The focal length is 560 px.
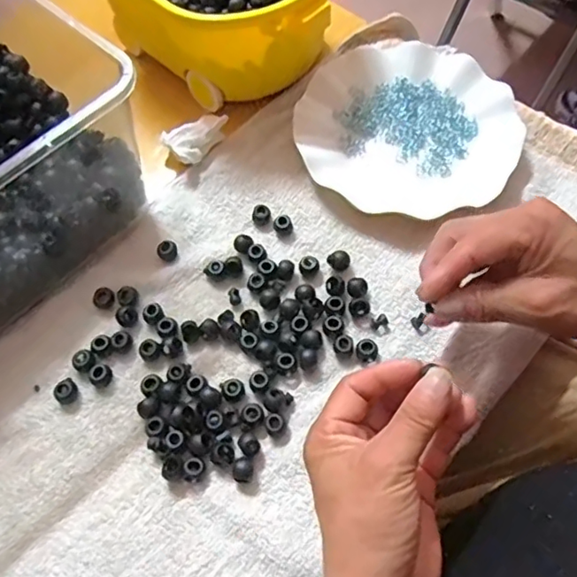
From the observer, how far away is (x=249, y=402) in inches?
15.05

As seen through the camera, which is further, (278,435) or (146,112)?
(146,112)

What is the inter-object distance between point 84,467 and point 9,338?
114mm

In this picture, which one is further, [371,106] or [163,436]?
[371,106]

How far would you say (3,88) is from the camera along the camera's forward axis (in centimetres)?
44.8

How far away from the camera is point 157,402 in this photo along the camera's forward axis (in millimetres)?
376

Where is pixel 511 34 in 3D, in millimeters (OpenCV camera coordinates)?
(515, -587, 1289)

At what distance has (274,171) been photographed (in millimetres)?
483

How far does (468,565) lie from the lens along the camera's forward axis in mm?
330

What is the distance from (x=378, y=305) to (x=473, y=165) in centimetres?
14.8

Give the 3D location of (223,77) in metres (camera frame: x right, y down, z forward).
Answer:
(-0.054, -0.177, 0.468)

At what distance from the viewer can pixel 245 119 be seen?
0.51 meters

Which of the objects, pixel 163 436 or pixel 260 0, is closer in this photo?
pixel 163 436

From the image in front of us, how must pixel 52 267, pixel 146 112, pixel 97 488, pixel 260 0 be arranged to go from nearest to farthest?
pixel 97 488 → pixel 52 267 → pixel 260 0 → pixel 146 112

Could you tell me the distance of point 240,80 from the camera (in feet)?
1.54

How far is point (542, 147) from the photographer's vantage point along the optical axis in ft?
1.55

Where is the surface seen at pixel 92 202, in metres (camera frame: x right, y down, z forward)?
(-0.138, -0.061, 0.394)

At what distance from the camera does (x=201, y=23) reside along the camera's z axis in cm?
42.5

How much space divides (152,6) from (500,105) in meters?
0.30

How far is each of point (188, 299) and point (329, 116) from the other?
202 millimetres

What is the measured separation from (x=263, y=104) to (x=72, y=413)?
12.19 inches

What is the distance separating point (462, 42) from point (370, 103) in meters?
1.03

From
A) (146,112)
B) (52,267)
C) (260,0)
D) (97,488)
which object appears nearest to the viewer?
(97,488)
